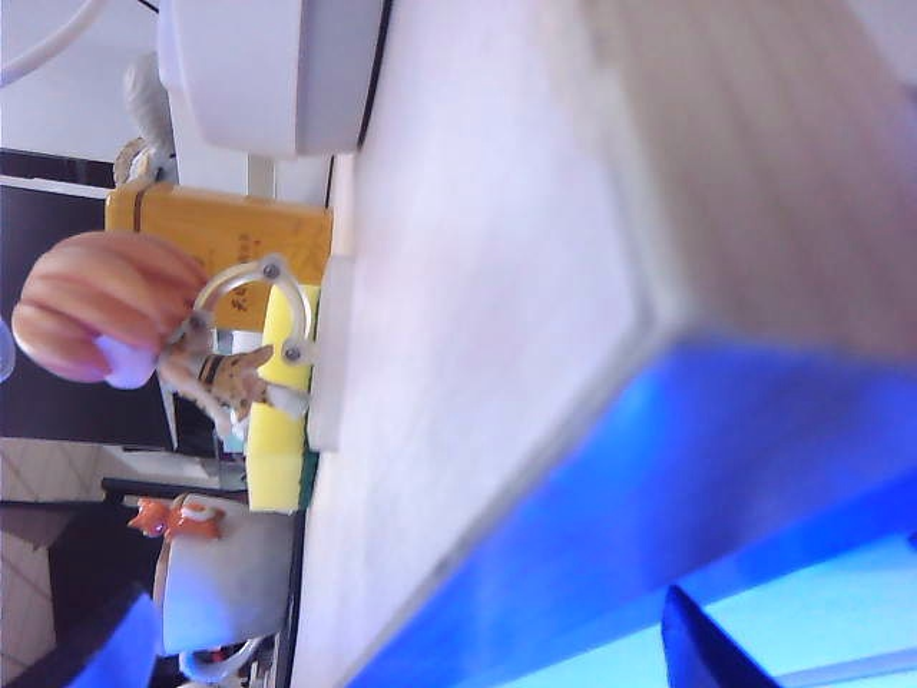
Camera view: the cleaning sponge at x=280, y=429 left or right of the gripper?
1) left
2) right
1
Moving forward 8.2 cm along where it's aimed, does the hand stay short of the cleaning sponge at x=280, y=429?
1) No
2) Yes
2
